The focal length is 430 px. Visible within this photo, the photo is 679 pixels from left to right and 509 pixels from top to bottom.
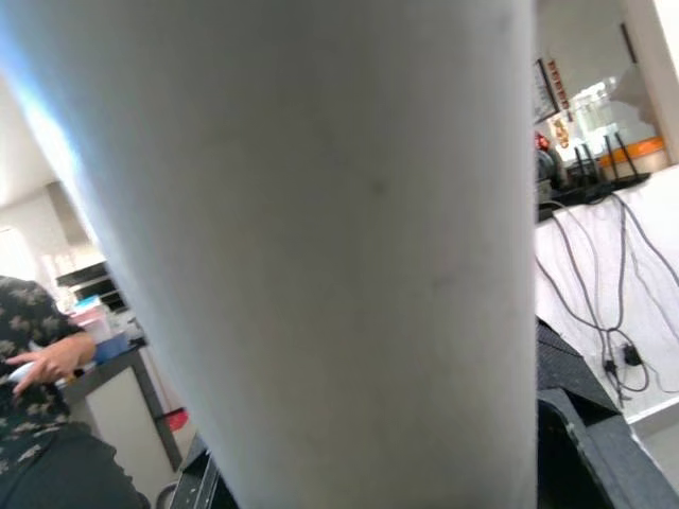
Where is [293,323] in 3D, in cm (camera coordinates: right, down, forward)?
(-0.5, 0.8, 4.8)

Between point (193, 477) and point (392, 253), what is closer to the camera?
point (392, 253)

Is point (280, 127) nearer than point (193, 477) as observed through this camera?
Yes

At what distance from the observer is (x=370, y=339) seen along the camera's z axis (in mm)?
50

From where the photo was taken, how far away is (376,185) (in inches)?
1.71

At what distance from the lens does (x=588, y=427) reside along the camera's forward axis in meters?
0.066

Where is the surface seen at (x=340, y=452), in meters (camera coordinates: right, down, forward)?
(0.000, 0.026, 0.057)

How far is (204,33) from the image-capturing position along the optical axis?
0.039 metres

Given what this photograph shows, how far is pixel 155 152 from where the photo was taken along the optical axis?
0.042 meters

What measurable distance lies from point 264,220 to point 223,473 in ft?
0.148

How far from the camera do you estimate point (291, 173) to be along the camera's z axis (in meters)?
0.042

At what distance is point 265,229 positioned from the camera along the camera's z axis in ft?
0.145

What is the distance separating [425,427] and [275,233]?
3.3 centimetres

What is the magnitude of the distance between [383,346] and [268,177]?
2.4 cm

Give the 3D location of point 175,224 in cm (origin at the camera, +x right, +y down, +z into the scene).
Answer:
(-1.7, -0.3, 4.5)

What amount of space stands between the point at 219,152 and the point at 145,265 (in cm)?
1.9

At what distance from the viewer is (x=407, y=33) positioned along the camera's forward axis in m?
0.041

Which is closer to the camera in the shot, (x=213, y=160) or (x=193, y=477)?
(x=213, y=160)

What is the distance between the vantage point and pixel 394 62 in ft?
0.135
